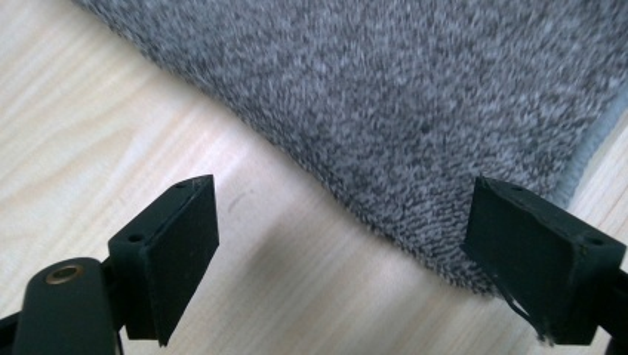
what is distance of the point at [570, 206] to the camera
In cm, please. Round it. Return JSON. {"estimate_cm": 10}
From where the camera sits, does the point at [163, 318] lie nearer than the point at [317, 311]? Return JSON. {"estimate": true}
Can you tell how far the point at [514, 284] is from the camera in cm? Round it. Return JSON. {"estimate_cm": 7}
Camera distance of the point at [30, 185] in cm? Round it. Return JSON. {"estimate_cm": 14}
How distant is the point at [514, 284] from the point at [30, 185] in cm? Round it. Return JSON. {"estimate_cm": 18}
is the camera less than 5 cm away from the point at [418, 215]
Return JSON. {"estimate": false}
